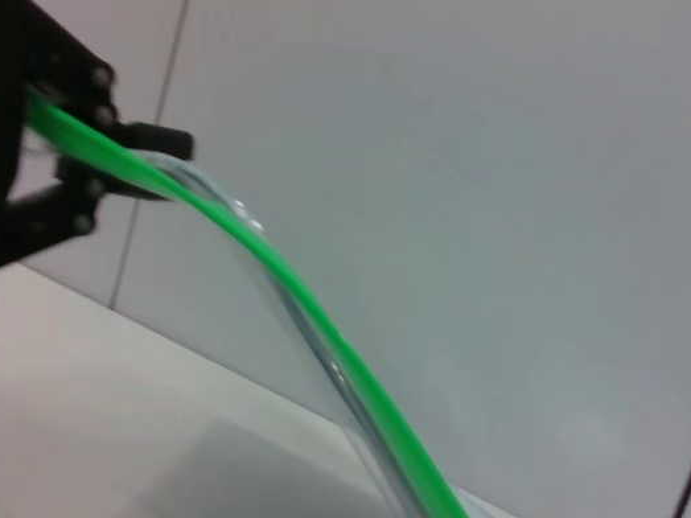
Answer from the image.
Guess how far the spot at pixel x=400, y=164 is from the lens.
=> That's 470mm.
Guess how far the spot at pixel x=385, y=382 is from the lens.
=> That's 477mm.
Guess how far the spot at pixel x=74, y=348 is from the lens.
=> That's 504mm.
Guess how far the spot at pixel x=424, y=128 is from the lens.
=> That's 463mm.
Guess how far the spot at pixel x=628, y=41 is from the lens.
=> That's 415mm.
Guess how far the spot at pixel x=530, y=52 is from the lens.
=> That's 436mm.
